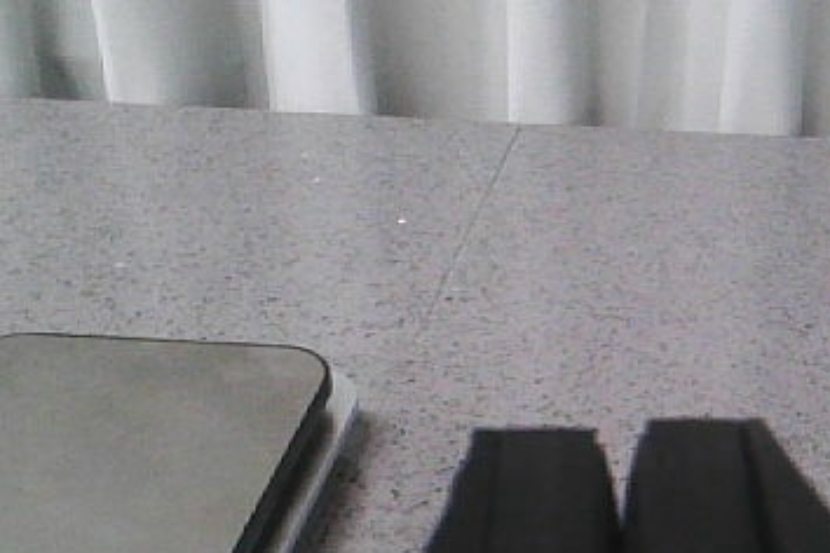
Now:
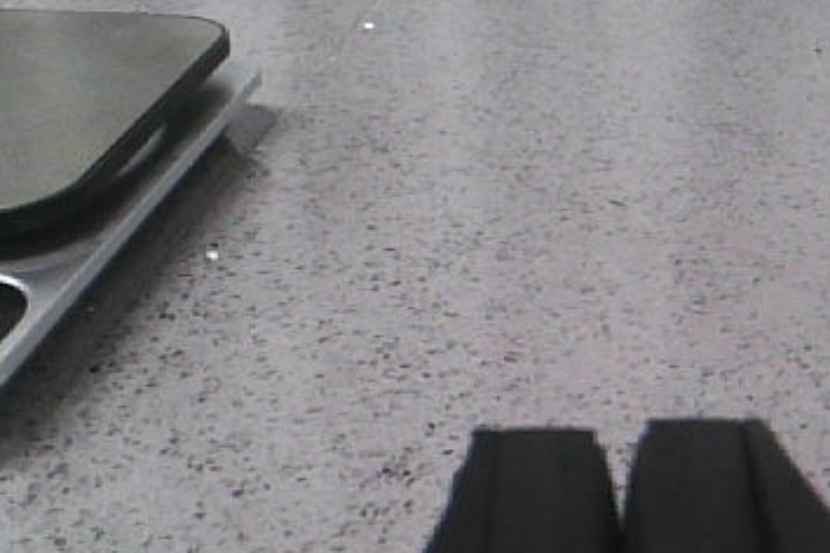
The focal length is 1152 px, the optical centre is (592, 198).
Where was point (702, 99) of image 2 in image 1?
[773, 397]
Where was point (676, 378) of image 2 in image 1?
out of view
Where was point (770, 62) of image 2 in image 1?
out of view
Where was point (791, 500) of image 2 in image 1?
on the gripper
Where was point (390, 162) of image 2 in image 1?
hidden
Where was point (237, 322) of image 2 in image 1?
out of view
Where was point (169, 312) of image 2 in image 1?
out of view
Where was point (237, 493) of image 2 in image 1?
out of view
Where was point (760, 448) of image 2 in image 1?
on the gripper
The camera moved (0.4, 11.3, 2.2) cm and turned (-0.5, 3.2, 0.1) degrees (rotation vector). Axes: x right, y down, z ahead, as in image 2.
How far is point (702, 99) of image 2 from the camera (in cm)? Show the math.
Same point in image 1: (773, 397)
Lens distortion: small
Corrected for the turn = (773, 397) rotated by (0.5, -3.2, -0.1) degrees = (708, 385)
Parallax in y = 385 - 99 = 286 px
Pixels from centre = 385 - 198 = 187 px
Depth = (focal length * move down - pixels from centre * move ahead) / parallax = (1152 * 11.3 - 187 * 2.2) / 286 = (13017.6 - 411.4) / 286 = 12606.2 / 286 = 44.1 cm
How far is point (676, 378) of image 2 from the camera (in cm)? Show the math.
Same point in image 1: out of view, so can't triangulate
Depth: about 27.8 cm
